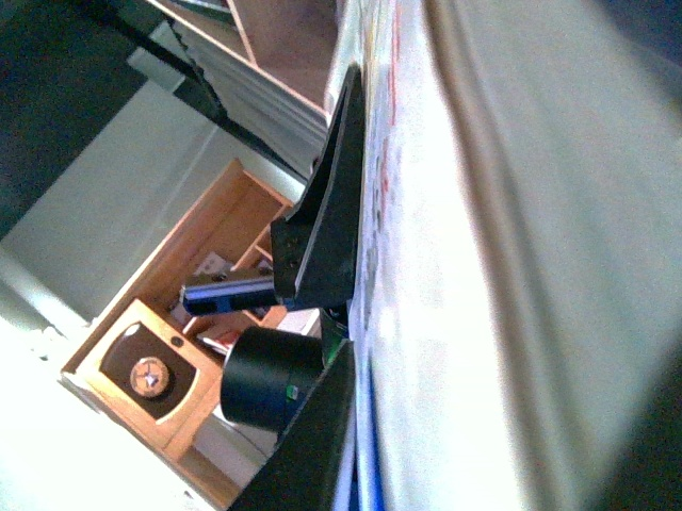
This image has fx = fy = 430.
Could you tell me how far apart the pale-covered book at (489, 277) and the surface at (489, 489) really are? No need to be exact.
Roughly 0.03 m.
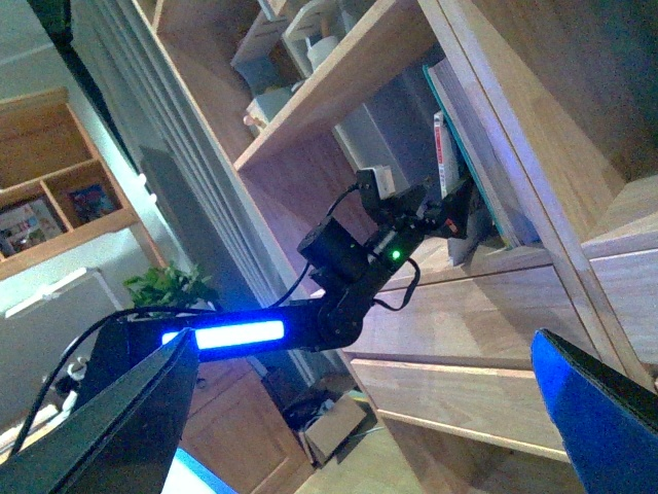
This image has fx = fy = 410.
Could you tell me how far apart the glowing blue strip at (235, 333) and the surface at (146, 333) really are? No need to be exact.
Roughly 0.08 m.
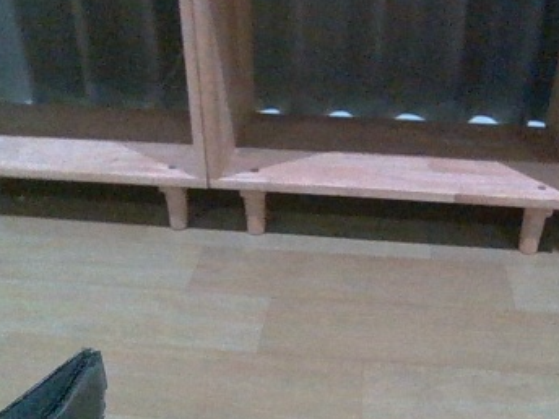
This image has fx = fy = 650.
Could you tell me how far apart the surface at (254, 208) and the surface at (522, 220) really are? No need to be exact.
Roughly 0.48 m.
